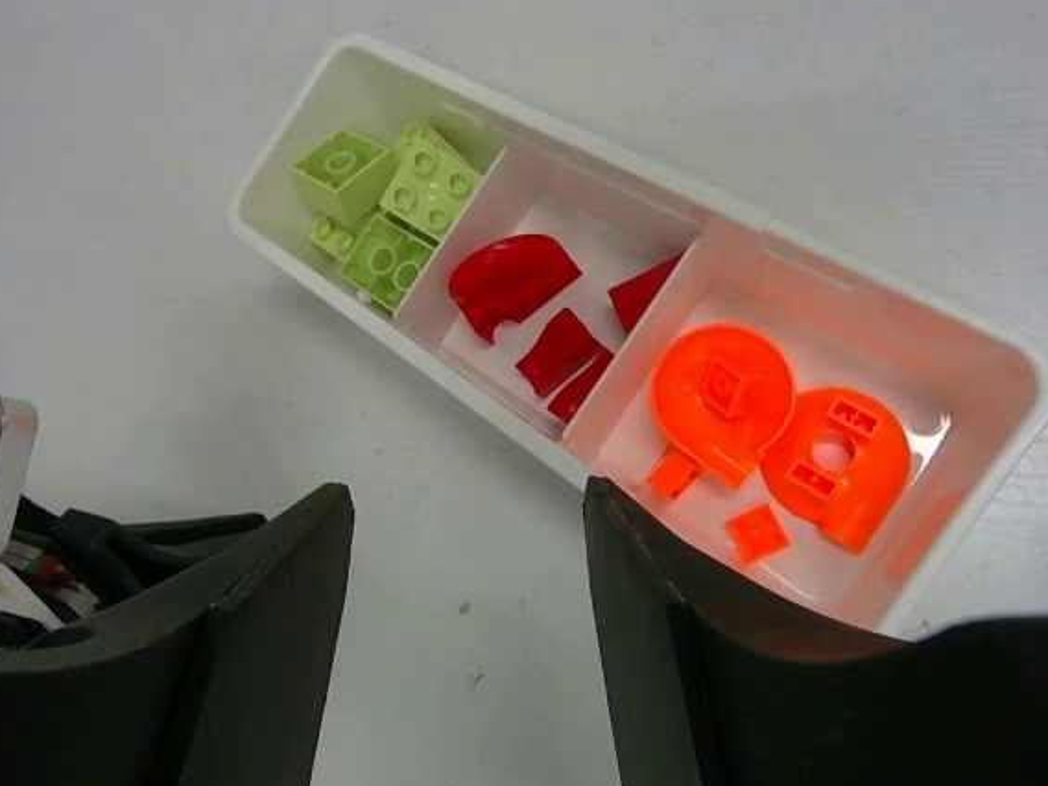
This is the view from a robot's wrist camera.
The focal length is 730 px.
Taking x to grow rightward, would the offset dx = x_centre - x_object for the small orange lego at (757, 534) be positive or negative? Negative.
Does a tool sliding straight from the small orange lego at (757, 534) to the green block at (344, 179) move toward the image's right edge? No.
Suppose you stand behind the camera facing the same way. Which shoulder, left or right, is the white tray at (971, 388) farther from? Left.
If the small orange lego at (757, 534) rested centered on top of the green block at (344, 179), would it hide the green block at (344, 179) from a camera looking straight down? No.
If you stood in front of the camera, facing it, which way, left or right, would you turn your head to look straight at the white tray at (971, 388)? Left.
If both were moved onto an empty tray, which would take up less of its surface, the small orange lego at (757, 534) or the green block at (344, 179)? The small orange lego.
